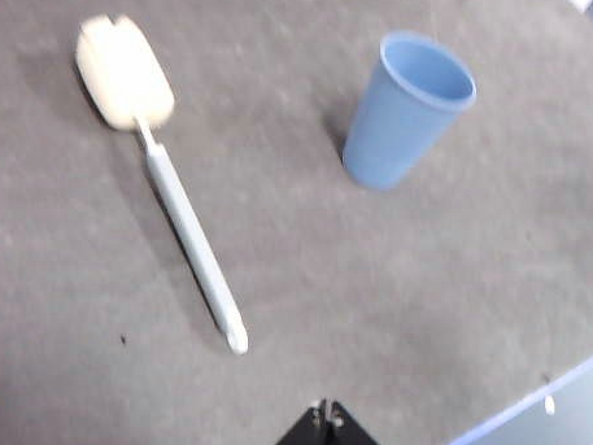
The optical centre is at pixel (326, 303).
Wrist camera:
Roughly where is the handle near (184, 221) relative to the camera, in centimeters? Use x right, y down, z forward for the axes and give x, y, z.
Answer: (-9.7, -5.6, 40.4)
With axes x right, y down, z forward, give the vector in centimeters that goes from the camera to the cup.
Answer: (5.6, -15.3, 45.3)
